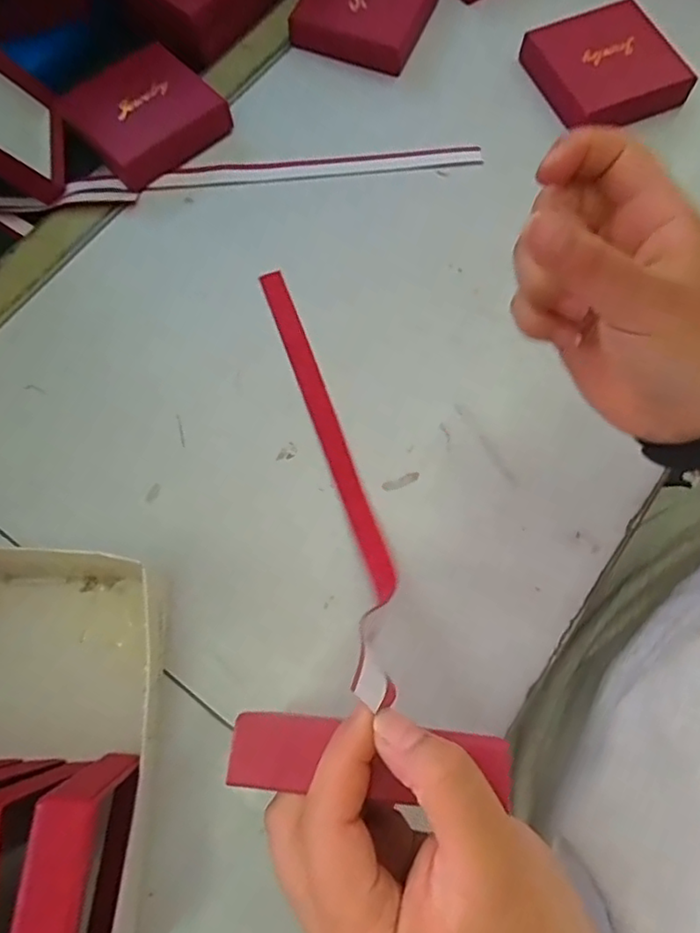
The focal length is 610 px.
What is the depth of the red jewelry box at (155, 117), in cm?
43.9
